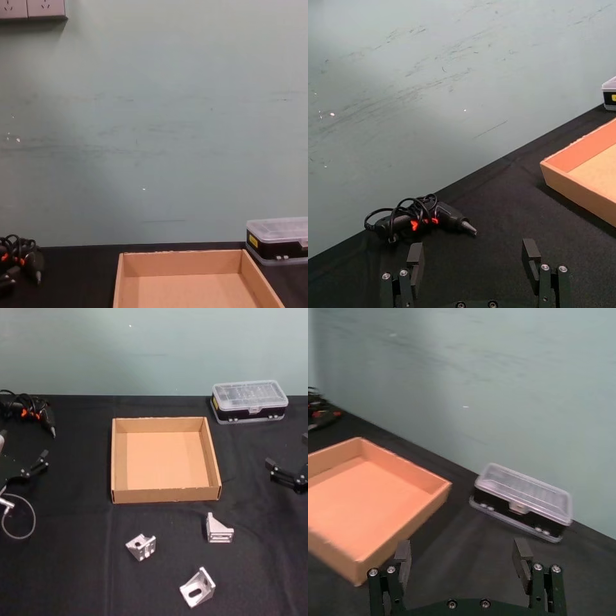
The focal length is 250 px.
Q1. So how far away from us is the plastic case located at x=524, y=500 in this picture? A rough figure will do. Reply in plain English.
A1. The scene depth at the plastic case located at x=524, y=500 is 408 millimetres.

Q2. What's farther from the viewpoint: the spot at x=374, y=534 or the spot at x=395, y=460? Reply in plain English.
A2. In this photo, of the spot at x=374, y=534 and the spot at x=395, y=460, the more distant one is the spot at x=395, y=460.

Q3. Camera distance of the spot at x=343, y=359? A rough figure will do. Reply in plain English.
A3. The distance between the camera and the spot at x=343, y=359 comes out to 957 millimetres.

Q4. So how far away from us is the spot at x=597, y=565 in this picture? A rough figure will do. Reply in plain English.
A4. In this image, the depth of the spot at x=597, y=565 is roughly 403 millimetres.

